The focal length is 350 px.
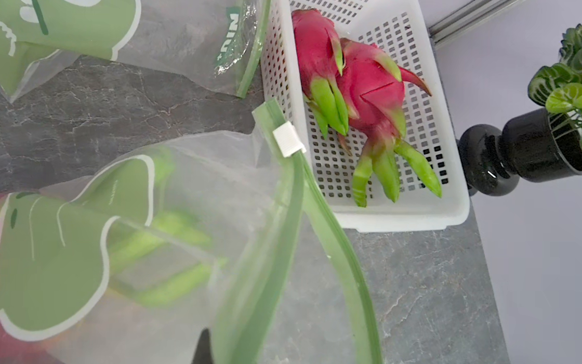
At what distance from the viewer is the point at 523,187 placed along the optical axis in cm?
70.3

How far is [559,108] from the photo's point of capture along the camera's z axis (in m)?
0.443

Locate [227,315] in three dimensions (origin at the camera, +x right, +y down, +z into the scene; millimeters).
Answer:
(-17, 32, 92)

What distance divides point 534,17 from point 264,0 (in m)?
0.566

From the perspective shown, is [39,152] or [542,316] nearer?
[39,152]

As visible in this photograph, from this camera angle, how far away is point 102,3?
0.858 ft

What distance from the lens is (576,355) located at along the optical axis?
65.4cm

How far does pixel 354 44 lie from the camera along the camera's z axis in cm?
48.4

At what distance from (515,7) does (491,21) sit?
0.040m

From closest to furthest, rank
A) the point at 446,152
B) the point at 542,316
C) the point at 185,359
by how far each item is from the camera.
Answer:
the point at 185,359
the point at 446,152
the point at 542,316

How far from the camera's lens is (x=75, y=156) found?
30.7cm

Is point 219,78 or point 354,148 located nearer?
point 219,78

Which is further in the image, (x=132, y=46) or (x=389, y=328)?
(x=389, y=328)

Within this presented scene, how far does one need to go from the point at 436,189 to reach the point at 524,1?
46.4cm

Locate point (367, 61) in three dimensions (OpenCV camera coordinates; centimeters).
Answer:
(9.3, -14.6, 47.0)

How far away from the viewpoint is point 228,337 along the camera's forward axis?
8.7cm

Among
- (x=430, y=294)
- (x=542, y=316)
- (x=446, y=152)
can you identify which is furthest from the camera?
(x=542, y=316)

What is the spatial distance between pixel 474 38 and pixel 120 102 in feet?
2.406

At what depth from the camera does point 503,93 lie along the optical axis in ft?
2.460

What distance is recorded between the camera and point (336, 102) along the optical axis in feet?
1.299

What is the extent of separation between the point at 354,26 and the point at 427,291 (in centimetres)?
40.1

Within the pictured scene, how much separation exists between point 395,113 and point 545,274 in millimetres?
402

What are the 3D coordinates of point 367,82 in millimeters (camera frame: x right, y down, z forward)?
(92, -119, 470)
